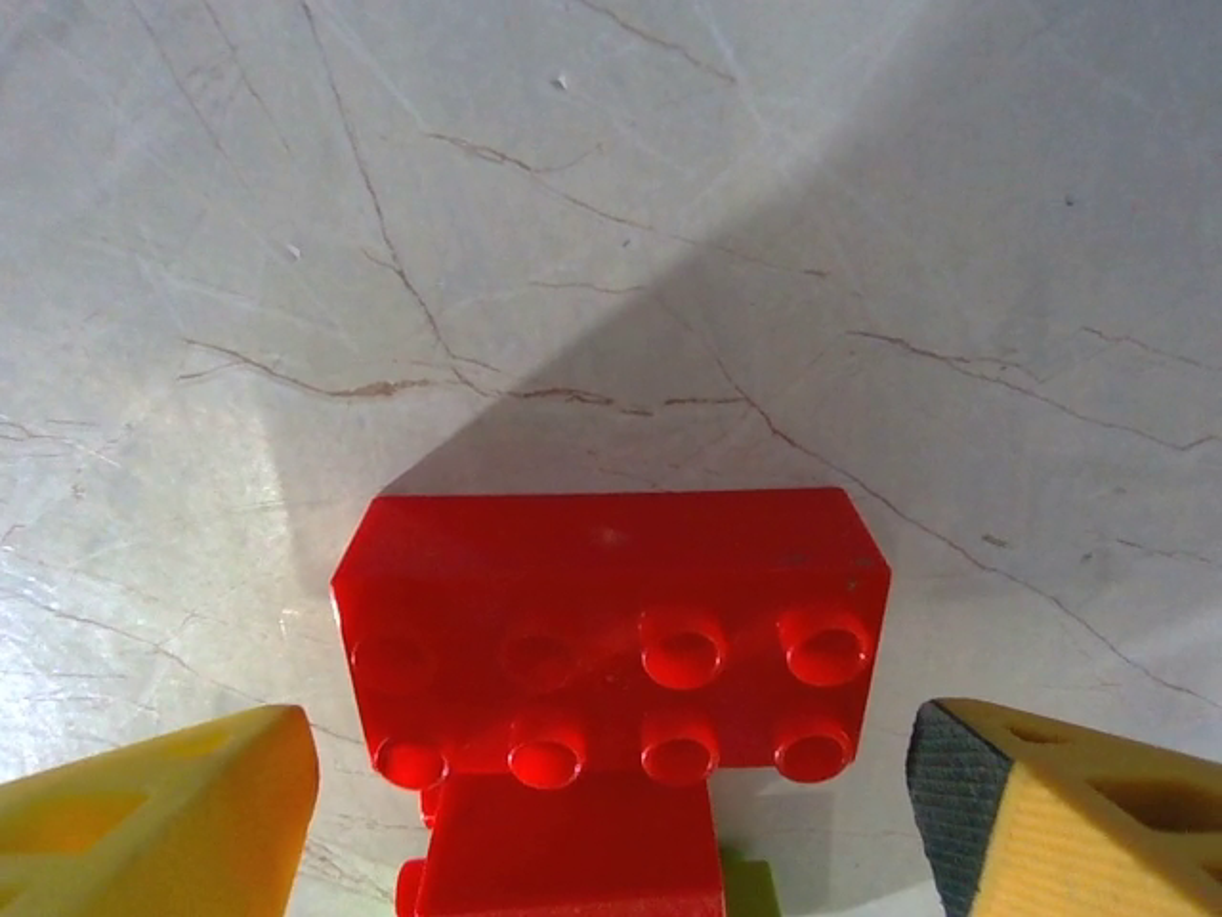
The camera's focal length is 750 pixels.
> What does the red block @ (x=548, y=640) measure across (centimeters)?
3.5
> Length of the red block @ (x=548, y=640) (centimeters)?
6.2
> Depth reading at the red block @ (x=548, y=640) (centimeters)?
8.7
